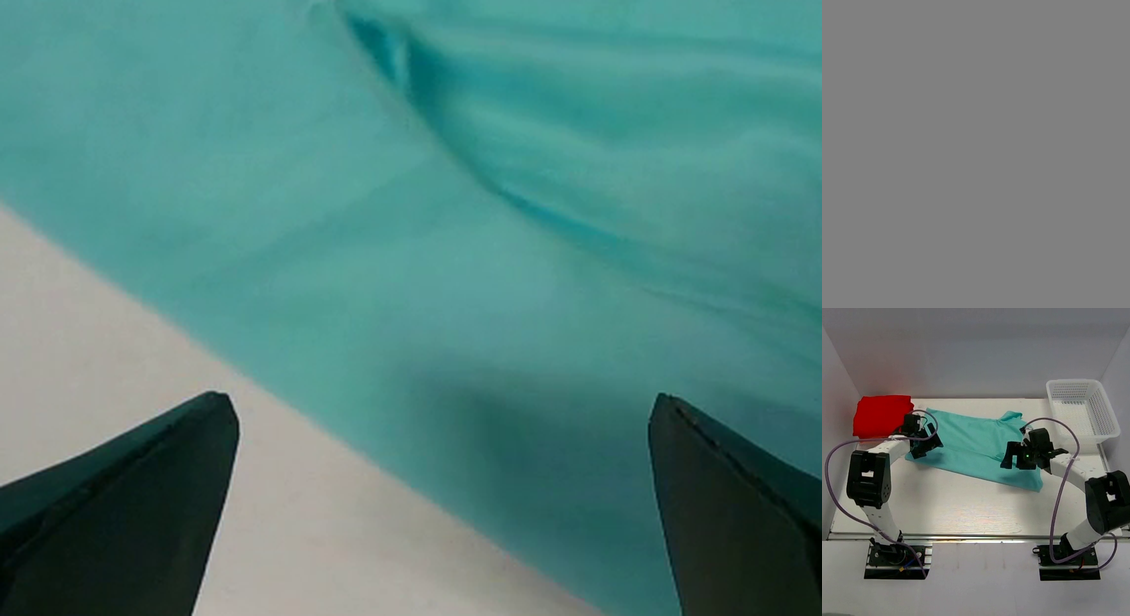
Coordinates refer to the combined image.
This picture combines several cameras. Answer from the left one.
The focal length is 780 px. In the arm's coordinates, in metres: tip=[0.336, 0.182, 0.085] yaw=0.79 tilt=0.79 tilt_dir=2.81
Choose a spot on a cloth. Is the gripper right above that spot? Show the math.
Cloth: at (632, 137)
Going straight down, the gripper lands at: (556, 339)
Offset right in the image ≈ 0.019 m
Offset up in the image ≈ 0.054 m
Image right, in the arm's axes = (cos(yaw), sin(yaw)) = (cos(0.79), sin(0.79)) = (0.704, 0.710)
Image up, in the arm's axes = (-sin(yaw), cos(yaw)) = (-0.710, 0.704)
Move = offset right × image right + offset up × image up = 0.019 × (0.704, 0.710) + 0.054 × (-0.710, 0.704) = (-0.025, 0.052) m
Target = tip + move = (0.336, 0.182) + (-0.025, 0.052) = (0.311, 0.234) m
Distance to move = √((-0.025)² + 0.052²) = 0.058 m
Lined up (within 0.02 m)? 0.058 ≥ 0.02, so no
